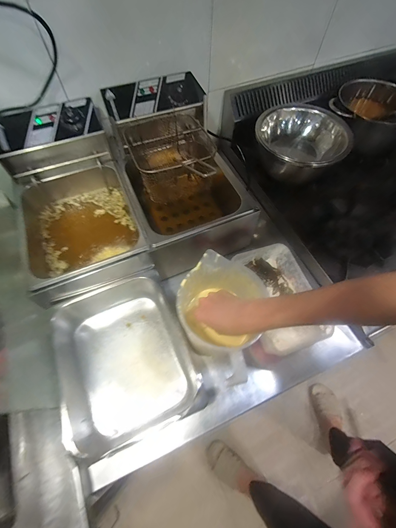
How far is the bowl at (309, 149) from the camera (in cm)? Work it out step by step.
Endpoints: (256, 142), (353, 142)
Physical span ≈ 29.9 cm
Span in pixels = 353 - 256 = 97 px
Focal length ≈ 250 px
Distance = focal length * physical span / span in pixels = 250 * 29.9 / 97 = 77.1 cm
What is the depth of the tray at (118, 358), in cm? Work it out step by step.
Endpoints: (72, 300), (133, 441)
Physical span ≈ 34.5 cm
Span in pixels = sqrt((133 - 72)^2 + (441 - 300)^2) = 154 px
Distance = focal length * physical span / span in pixels = 250 * 34.5 / 154 = 56.0 cm
